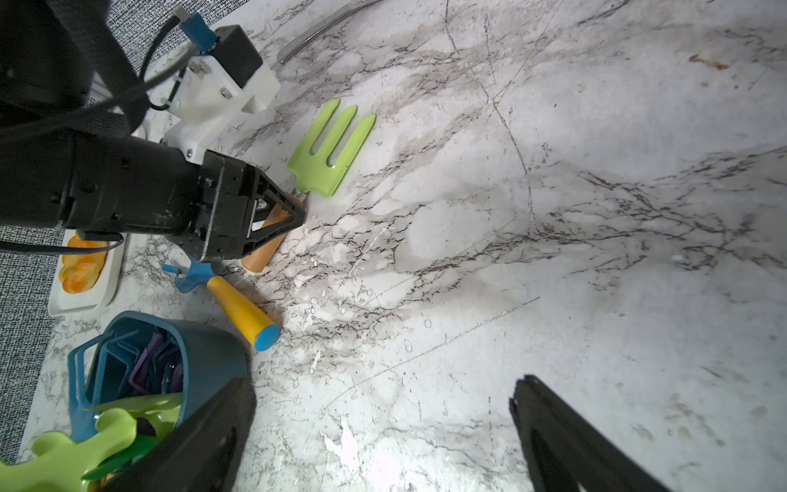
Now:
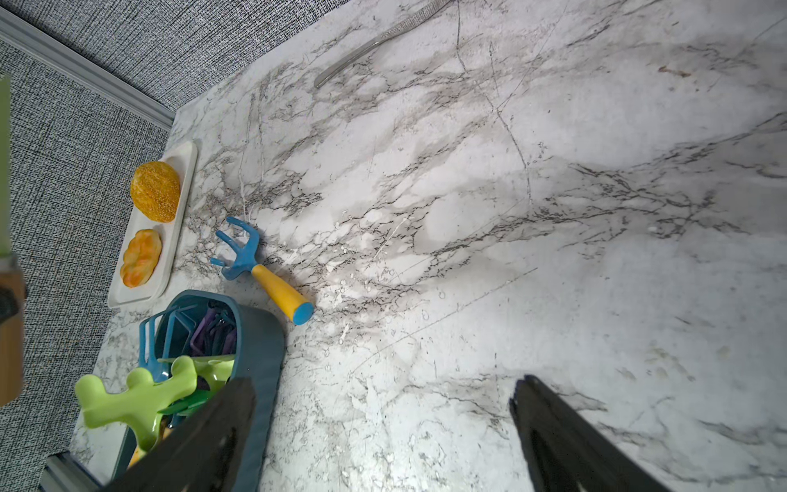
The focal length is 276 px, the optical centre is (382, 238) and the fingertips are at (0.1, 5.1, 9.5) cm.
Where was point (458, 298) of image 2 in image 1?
[446, 328]
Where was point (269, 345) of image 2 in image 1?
[229, 372]
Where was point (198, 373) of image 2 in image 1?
[138, 417]
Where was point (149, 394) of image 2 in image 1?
[70, 453]
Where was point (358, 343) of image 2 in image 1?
[332, 374]
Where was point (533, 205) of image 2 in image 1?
[535, 220]
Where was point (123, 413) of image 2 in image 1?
[35, 483]
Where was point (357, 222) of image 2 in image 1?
[329, 230]
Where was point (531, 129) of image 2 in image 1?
[533, 126]
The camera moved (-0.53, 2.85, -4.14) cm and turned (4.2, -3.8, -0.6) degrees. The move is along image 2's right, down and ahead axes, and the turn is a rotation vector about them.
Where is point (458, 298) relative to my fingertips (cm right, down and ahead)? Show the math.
Same point in image 1: (446, 328)
Lens distortion: small
With the camera's turn undone = (446, 328) rotated by (-4.2, 3.8, 0.6) degrees = (467, 354)
Disparity in y = 354 − 298 = 56 px
Pixels from centre = 354 − 238 = 116 px
Depth = (focal length × move down − pixels from centre × move ahead) ÷ disparity = (276 × 2.85 − 116 × (-4.14)) ÷ 56 = (786.6 − (-480.24)) ÷ 56 = 1266.84 ÷ 56 = 22.6 cm
Right of the camera ≈ 6.2 cm
Down from the camera ≈ 4.6 cm
Offset = (right, down, depth) − fingertips = (6.2, 4.6, 22.6) − (0.1, 5.1, 9.5) = (6.1, -0.5, 13.1) cm
Would the fingertips close on that exact spot? no
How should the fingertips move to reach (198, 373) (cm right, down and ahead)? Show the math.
Same point in image 1: (138, 417)
Lens distortion: small
With the camera's turn undone = (138, 417) rotated by (-4.2, 3.8, 0.6) degrees = (156, 434)
Disparity in y = 434 − 373 = 61 px
Pixels from centre = 434 − 238 = 196 px
Depth = (focal length × move down − pixels from centre × move ahead) ÷ disparity = (276 × 2.85 − 196 × (-4.14)) ÷ 61 = (786.6 − (-811.44)) ÷ 61 = 1598.04 ÷ 61 = 26.2 cm
Right of the camera ≈ -17.5 cm
Down from the camera ≈ 11.9 cm
Offset = (right, down, depth) − fingertips = (-17.5, 11.9, 26.2) − (0.1, 5.1, 9.5) = (-17.6, 6.8, 16.7) cm
Would the fingertips close on that exact spot? no
